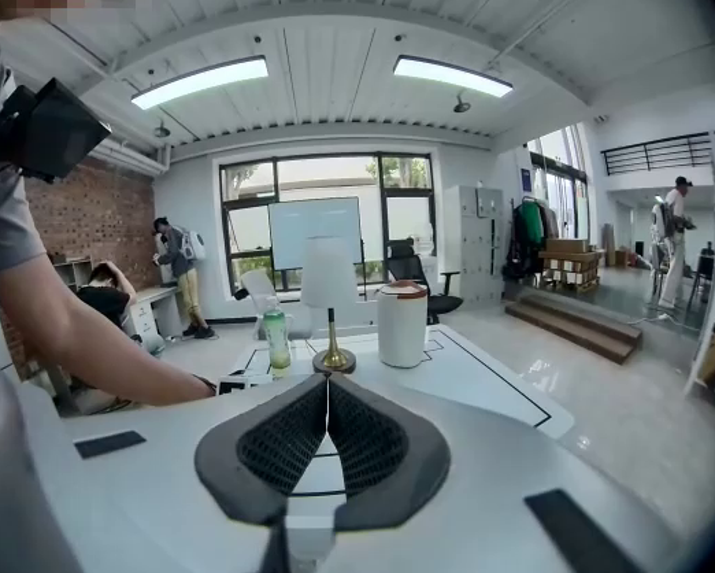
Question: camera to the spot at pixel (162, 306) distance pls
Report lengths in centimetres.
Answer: 215.3 centimetres from the camera.

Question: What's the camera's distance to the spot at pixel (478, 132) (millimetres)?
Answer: About 2885 millimetres from the camera.

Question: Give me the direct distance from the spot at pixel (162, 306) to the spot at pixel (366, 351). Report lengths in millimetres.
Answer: I get 3106 millimetres.

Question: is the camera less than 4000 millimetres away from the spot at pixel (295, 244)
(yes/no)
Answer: yes

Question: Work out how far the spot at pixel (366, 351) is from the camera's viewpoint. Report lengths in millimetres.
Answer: Roughly 691 millimetres from the viewpoint.

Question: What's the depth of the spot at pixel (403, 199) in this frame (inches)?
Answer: The camera is 131.6 inches from the spot at pixel (403, 199).

